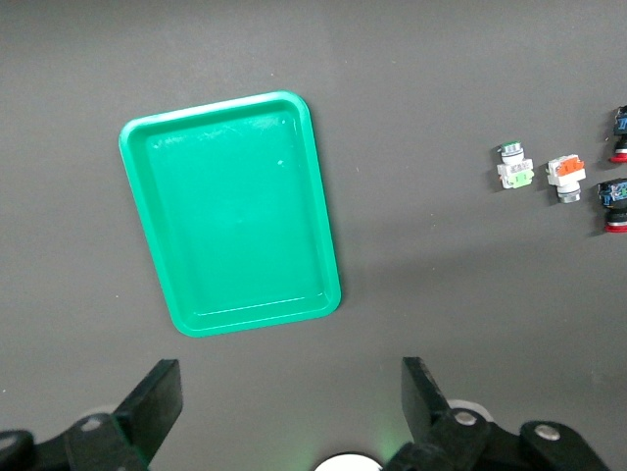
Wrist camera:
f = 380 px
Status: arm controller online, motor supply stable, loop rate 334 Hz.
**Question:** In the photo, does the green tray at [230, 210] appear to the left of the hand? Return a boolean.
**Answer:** True

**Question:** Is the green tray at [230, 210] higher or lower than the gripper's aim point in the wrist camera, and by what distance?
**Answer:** A correction of 70 mm up.

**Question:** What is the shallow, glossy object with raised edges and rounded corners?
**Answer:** A plastic tray

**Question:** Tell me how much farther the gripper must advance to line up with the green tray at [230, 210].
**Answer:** Looks like 410 mm.

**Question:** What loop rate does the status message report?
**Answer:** 334 Hz

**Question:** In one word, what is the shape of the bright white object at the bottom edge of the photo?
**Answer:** Round

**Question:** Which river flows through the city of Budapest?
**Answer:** The Danube

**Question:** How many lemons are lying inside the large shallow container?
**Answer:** None; the container is empty.

